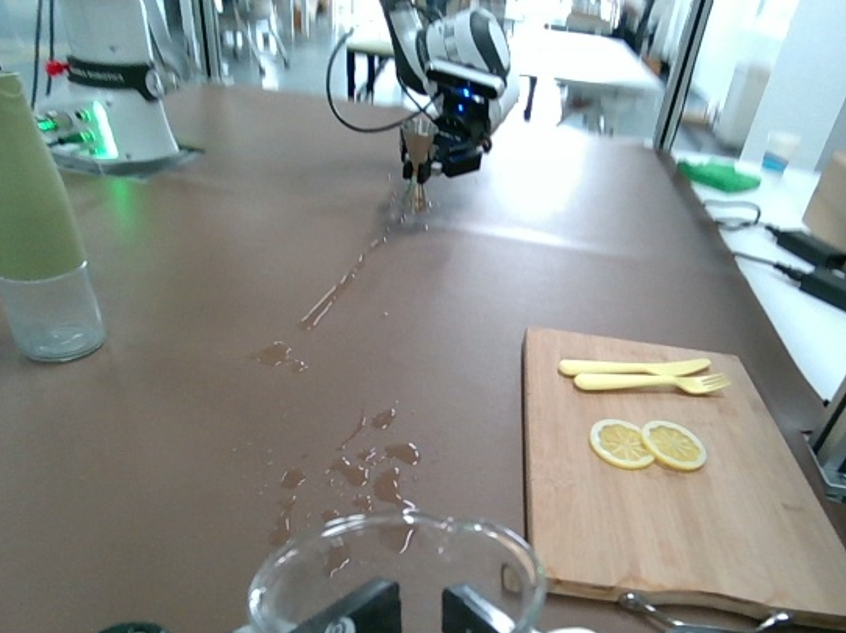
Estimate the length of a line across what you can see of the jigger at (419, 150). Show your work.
True size ≈ 14.5 cm
Edges: (419, 116), (419, 211)
Size in the image = 211 - 116 = 95 px
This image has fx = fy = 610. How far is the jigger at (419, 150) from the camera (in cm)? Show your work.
Depth = focal length × true size / size in the image = 610 × 14.5 / 95 = 93.1 cm
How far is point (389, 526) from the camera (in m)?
0.172
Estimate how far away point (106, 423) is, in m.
0.492
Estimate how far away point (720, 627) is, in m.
0.393
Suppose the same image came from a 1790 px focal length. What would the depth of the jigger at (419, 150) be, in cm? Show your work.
Depth = focal length × true size / size in the image = 1790 × 14.5 / 95 = 273.2 cm
